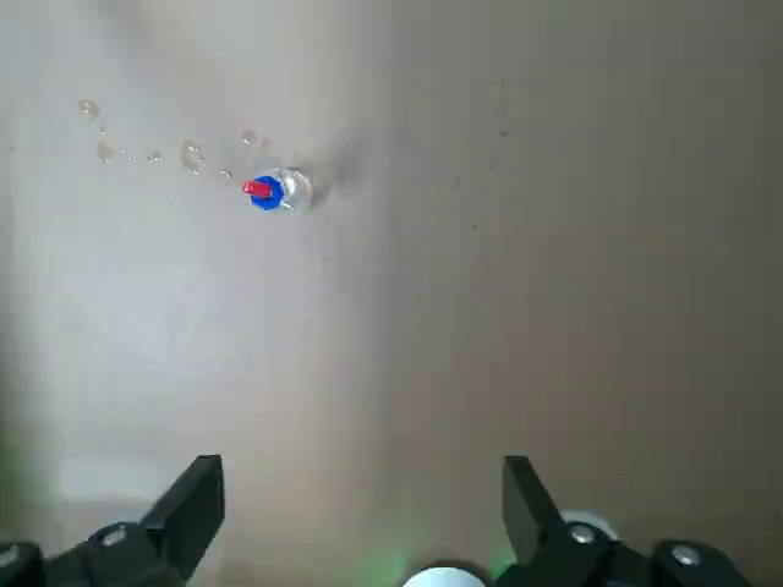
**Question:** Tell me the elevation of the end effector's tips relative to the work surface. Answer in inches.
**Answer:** 18.5

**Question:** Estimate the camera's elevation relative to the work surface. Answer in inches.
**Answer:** 24.0

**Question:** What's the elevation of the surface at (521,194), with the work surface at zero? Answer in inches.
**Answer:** 0.0

